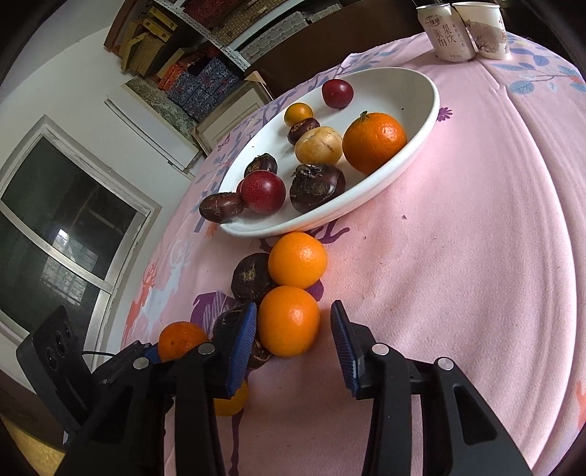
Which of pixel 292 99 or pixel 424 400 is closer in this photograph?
pixel 424 400

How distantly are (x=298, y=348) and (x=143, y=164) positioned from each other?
4.871 ft

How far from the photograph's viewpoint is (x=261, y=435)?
0.108m

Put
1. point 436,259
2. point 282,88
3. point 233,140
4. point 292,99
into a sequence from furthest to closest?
point 282,88, point 233,140, point 292,99, point 436,259

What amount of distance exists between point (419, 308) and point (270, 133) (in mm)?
293

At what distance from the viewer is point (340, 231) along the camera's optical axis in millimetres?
156

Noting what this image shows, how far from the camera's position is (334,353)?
115 millimetres

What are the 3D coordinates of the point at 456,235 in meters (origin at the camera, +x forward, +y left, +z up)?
(0.100, -0.089, 0.008)

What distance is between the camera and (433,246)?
10.8 cm

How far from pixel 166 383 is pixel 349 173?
0.177 meters

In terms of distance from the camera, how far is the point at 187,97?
1157mm

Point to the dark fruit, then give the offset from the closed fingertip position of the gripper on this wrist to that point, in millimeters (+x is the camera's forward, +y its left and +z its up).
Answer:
(252,276), offset (30, 31, 17)

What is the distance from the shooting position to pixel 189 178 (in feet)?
4.451

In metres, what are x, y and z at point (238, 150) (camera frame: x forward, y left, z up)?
(0.438, 0.120, 0.212)

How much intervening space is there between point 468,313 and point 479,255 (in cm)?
3.1

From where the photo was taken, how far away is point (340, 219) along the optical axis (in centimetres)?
16.3

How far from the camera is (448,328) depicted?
0.271ft

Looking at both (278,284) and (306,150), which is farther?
(306,150)
